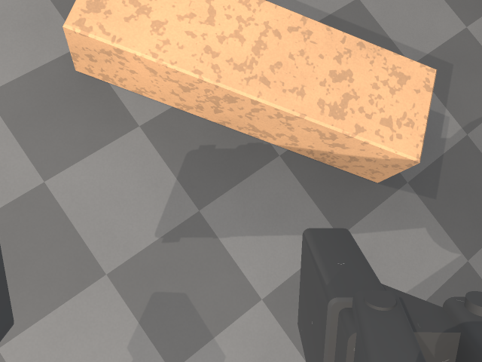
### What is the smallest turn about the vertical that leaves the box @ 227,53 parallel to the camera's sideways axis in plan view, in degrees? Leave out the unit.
17

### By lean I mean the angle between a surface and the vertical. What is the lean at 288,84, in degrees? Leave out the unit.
90

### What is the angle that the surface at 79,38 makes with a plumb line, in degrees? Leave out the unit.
0

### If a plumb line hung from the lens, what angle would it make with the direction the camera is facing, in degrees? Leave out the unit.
19

